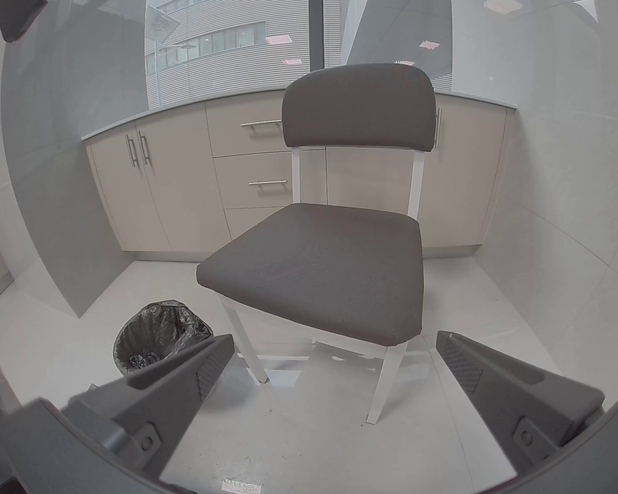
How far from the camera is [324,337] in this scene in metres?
0.278

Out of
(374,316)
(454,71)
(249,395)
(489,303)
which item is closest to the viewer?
(374,316)

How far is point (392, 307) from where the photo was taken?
242 mm

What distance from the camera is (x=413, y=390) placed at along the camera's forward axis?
20.35 inches

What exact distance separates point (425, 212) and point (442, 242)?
20.0 centimetres

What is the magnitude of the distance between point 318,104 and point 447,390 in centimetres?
87.3

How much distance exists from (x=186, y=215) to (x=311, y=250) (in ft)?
2.675

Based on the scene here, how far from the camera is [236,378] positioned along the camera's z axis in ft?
2.002

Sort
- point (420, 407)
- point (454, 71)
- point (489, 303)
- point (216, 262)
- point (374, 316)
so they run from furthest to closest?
point (454, 71) → point (489, 303) → point (420, 407) → point (216, 262) → point (374, 316)

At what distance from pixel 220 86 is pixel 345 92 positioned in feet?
3.344

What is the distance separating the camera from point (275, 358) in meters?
0.666

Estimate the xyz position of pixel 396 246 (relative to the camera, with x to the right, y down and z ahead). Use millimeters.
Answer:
(154, 1, 362)

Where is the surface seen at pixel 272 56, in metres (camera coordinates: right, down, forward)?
(-0.229, -1.028, 0.909)

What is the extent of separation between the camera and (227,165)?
791mm

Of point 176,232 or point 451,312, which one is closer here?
point 451,312

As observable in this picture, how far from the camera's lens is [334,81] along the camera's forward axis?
429mm

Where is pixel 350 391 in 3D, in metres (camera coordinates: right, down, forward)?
(0.111, 0.421, 0.553)

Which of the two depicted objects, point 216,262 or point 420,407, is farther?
point 420,407

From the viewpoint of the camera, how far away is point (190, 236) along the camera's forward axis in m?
0.994

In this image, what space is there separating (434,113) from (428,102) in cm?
2.8

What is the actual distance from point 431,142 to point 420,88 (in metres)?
0.126

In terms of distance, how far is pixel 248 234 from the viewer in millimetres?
445

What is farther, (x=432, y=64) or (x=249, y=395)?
(x=432, y=64)
